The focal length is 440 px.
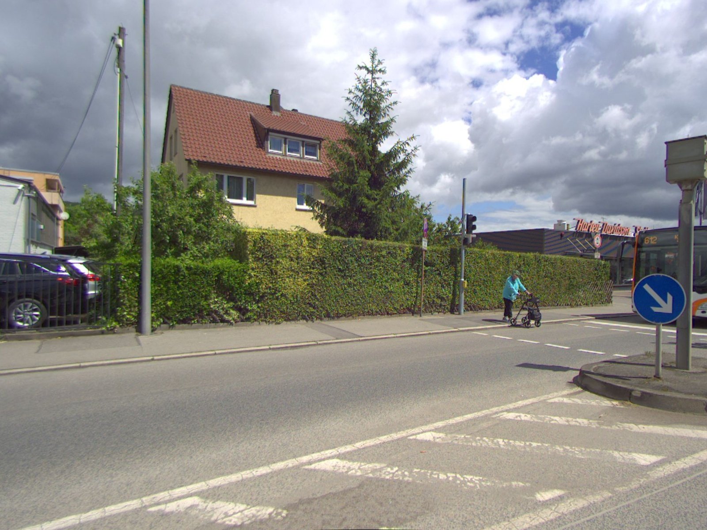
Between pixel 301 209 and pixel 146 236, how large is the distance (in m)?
15.8

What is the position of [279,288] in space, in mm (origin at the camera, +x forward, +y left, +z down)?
(10781, 1828, 549)

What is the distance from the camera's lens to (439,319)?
11943mm

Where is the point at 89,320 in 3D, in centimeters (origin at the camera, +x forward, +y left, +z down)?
(903, 534, 108)

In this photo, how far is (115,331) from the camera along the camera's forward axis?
28.8 feet

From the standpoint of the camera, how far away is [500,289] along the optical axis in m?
12.5

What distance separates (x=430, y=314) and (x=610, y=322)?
17.1 ft

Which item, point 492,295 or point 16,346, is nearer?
point 16,346

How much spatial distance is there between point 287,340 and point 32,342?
14.3 feet

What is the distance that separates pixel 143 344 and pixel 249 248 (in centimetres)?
326

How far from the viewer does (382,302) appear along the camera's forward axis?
41.1 feet

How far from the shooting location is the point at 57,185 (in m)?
54.1

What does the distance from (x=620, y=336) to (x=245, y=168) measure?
19.2 meters

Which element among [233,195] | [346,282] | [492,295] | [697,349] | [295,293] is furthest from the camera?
[233,195]

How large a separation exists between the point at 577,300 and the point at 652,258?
367 cm

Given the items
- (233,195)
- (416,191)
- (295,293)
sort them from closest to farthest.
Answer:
(295,293)
(416,191)
(233,195)

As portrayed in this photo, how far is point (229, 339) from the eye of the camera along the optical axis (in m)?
8.44

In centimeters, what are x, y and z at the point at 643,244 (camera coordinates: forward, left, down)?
(1384, -946, -64)

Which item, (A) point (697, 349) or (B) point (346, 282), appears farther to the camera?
(B) point (346, 282)

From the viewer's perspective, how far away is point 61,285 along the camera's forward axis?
9.22 metres

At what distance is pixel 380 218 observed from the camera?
1502 cm

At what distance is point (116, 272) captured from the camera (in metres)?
9.01
